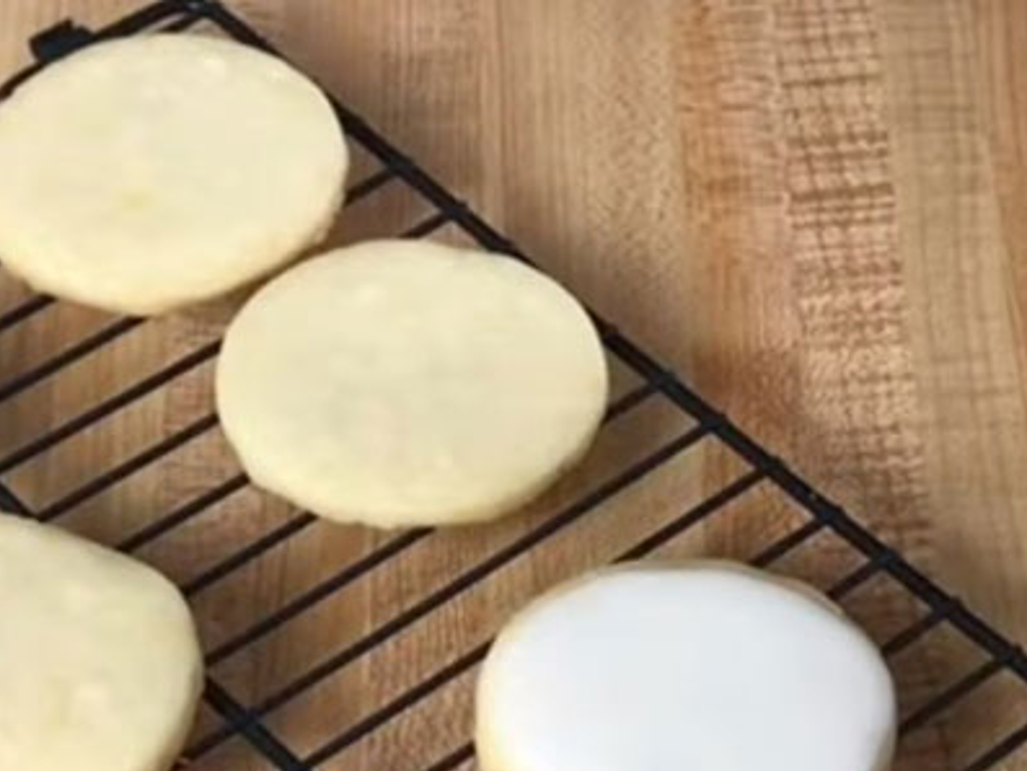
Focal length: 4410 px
The z-distance from the camera to the plain sugar cookie at <689, 723> is 721 mm.
For pixel <660, 68> versus pixel <640, 699>, the deeper object is pixel <660, 68>.
From the look of it, pixel <161, 293> is 787 mm from the camera.
The estimated distance from pixel <660, 68> to pixel <640, 699> is 175 mm.
Relative to the camera, pixel <208, 130> sits at a depth of 808 mm.
